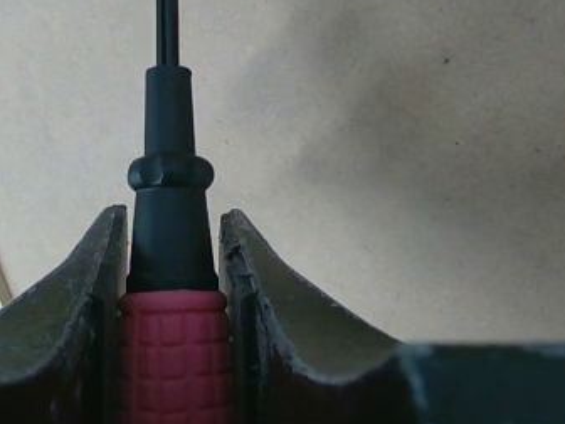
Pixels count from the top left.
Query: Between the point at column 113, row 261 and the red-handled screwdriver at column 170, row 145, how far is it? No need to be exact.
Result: 2 cm.
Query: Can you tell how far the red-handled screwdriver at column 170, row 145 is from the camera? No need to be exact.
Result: 12 cm.
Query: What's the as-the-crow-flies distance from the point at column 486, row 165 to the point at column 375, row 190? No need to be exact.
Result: 3 cm.
